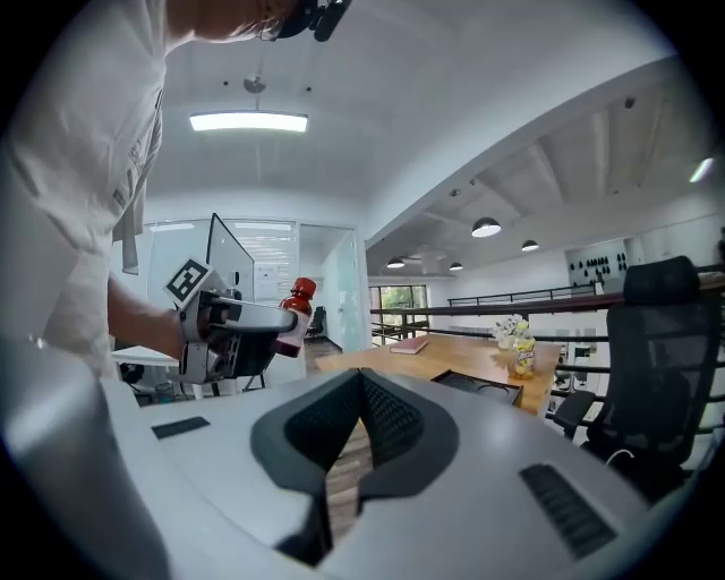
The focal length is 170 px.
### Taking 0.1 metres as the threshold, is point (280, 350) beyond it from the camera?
Yes

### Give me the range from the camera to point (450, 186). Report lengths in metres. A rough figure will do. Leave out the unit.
1.42

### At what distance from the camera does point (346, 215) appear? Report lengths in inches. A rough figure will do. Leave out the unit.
108

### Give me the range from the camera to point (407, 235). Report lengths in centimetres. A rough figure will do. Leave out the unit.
576

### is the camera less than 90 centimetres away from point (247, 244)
No

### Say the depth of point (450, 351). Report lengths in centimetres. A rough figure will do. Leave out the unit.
90

